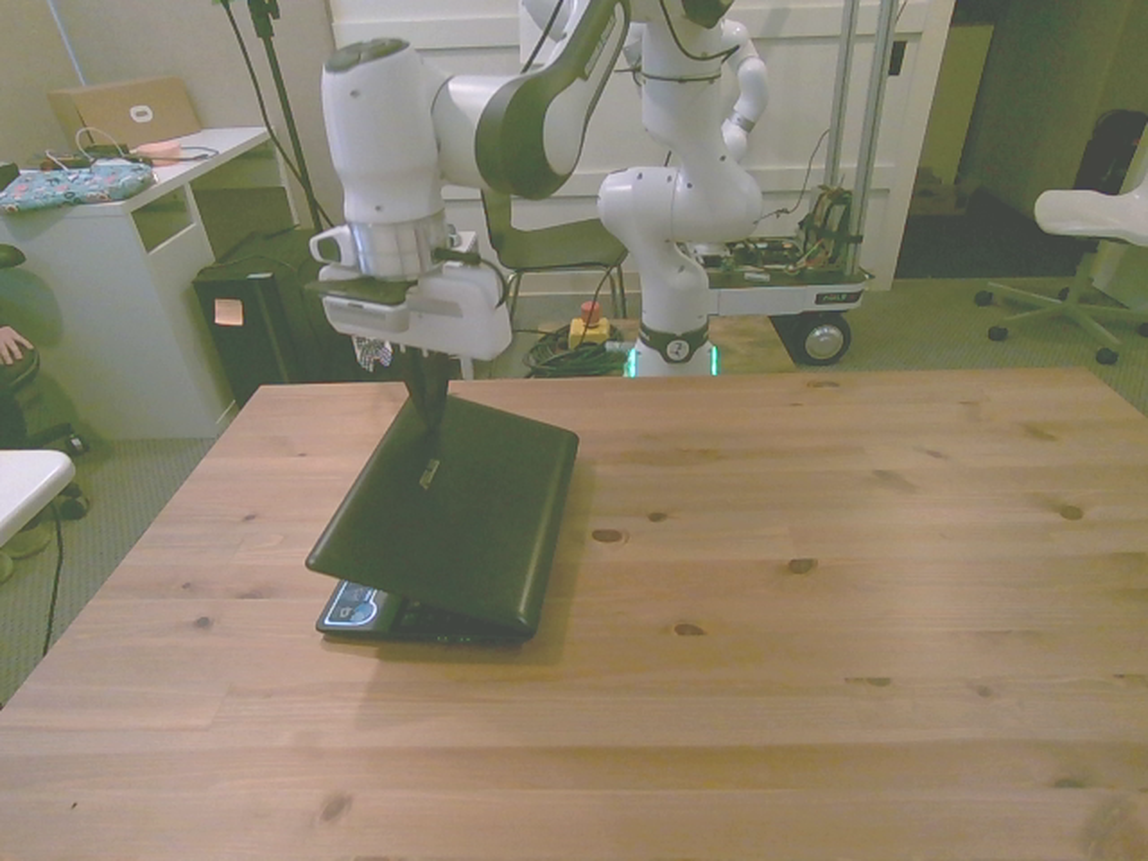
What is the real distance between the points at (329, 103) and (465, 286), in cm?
17.3
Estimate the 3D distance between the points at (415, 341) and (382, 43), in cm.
24.8
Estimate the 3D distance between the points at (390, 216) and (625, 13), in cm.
30.9
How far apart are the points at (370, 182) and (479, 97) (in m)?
0.115
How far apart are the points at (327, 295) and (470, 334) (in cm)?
16.4
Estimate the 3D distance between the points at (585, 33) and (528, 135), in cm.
12.8
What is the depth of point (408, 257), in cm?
60.5
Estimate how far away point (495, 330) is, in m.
0.631
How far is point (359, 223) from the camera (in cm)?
59.6
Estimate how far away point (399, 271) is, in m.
0.610
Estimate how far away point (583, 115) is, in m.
0.618
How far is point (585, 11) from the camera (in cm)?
62.9
